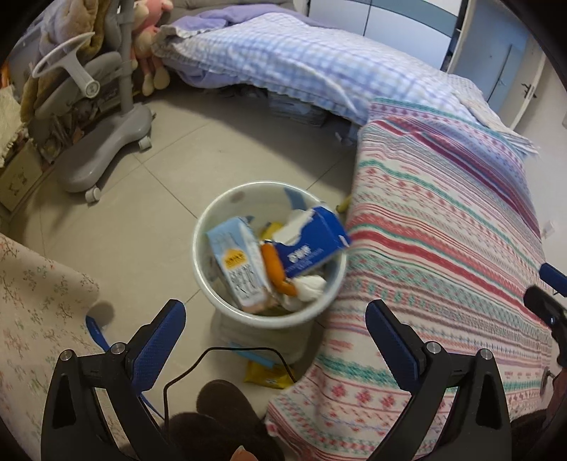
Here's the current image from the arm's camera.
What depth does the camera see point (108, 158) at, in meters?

About 0.600m from the camera.

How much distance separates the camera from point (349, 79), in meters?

I'd estimate 0.432m.

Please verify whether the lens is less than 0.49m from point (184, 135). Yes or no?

no

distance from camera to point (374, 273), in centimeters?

Roughly 21.9cm from the viewpoint.

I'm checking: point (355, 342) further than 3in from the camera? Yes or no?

yes

